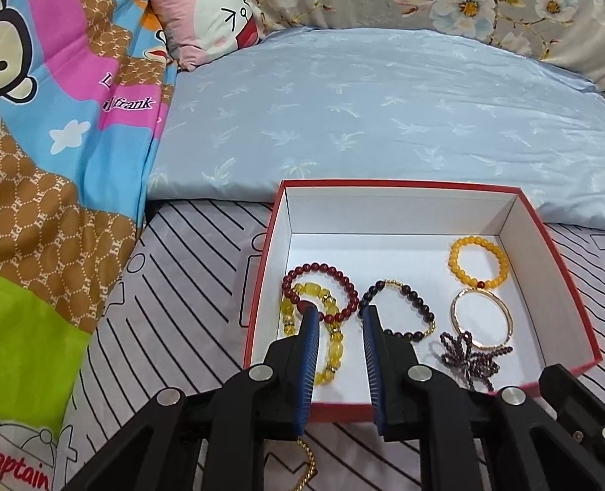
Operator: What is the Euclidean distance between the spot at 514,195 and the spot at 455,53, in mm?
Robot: 705 millimetres
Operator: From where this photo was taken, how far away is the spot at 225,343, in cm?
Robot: 23.1 centimetres
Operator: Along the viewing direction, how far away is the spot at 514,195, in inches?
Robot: 9.5 inches
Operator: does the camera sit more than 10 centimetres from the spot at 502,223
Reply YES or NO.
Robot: YES
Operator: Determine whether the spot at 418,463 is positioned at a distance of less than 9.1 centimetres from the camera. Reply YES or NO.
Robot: NO
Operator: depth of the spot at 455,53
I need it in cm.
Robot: 67.8 centimetres
